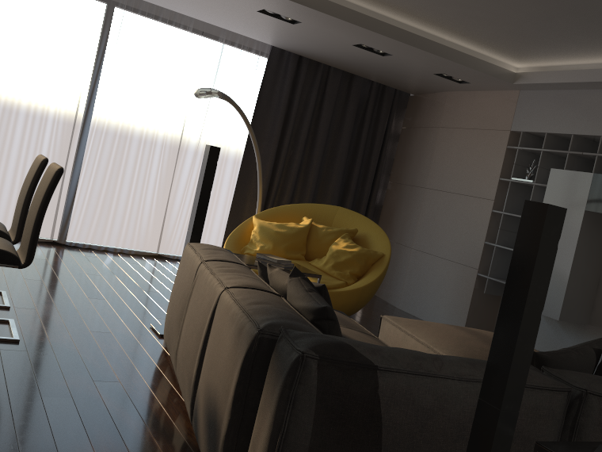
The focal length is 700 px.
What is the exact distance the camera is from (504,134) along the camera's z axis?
265 inches

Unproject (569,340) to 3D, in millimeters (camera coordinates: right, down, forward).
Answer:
(2408, 1028, 6077)

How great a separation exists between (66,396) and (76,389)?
0.37ft

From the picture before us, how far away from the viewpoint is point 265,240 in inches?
249

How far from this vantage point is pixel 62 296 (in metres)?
5.10

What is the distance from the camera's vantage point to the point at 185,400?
328cm

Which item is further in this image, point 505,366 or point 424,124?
point 424,124

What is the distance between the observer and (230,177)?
798cm

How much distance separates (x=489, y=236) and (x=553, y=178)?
0.95 meters

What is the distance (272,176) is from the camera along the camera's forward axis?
795cm

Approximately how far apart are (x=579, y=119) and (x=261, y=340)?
14.9ft

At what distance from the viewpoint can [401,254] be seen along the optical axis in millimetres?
7986

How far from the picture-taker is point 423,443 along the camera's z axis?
2.20 m

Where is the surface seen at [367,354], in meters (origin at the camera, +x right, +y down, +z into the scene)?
(0.21, 0.41, 2.22)

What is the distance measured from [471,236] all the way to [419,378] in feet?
16.0

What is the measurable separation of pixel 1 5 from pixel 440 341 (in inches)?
199

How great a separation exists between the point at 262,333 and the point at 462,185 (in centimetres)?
518

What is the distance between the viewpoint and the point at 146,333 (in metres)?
4.59

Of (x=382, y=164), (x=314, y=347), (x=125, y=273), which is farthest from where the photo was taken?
(x=382, y=164)

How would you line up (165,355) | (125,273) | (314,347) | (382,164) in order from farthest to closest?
(382,164) → (125,273) → (165,355) → (314,347)

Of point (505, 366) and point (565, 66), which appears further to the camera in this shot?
point (565, 66)

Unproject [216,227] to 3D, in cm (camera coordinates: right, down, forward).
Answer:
(-95, 2, 803)

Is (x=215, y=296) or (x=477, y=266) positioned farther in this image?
(x=477, y=266)
